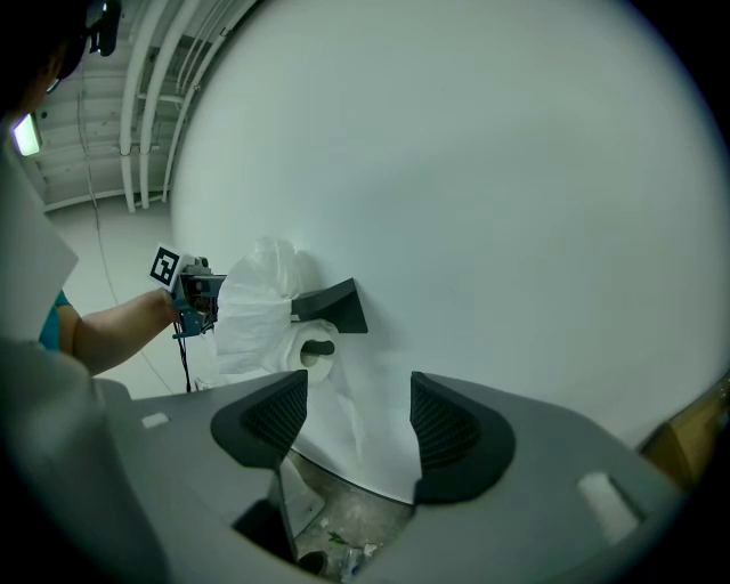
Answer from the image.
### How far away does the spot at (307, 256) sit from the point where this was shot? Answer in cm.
~29.8 centimeters

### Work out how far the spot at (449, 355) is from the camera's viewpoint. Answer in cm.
~21.6 centimeters

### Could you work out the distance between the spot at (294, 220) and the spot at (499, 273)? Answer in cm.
~32.5 centimeters

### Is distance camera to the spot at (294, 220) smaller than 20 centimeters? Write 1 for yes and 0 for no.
0

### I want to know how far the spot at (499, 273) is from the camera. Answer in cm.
~16.5 centimeters

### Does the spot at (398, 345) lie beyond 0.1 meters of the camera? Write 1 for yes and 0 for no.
1

